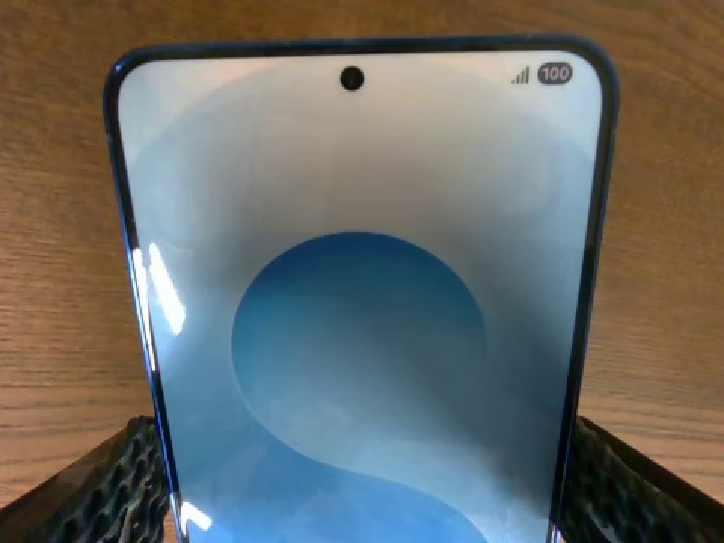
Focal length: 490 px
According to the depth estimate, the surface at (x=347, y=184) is 7.2 centimetres from the camera.
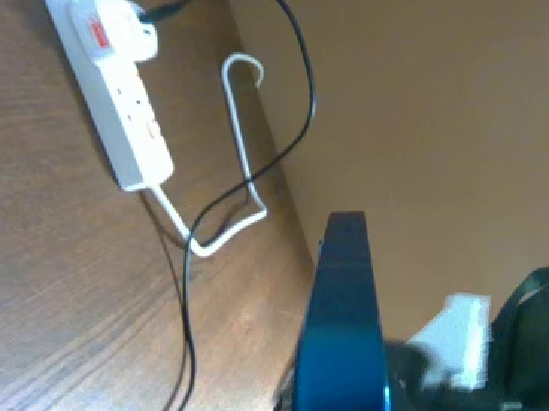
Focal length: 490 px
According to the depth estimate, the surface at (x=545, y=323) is 20.1 centimetres from the camera.
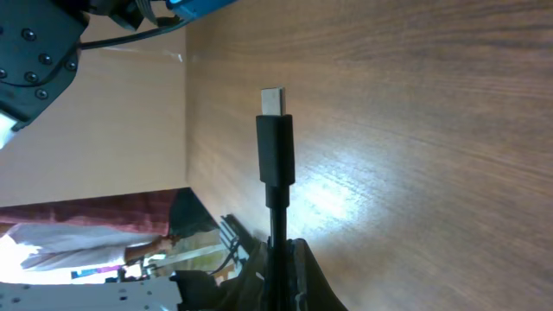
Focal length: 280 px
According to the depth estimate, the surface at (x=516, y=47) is 17.3 centimetres from the camera.
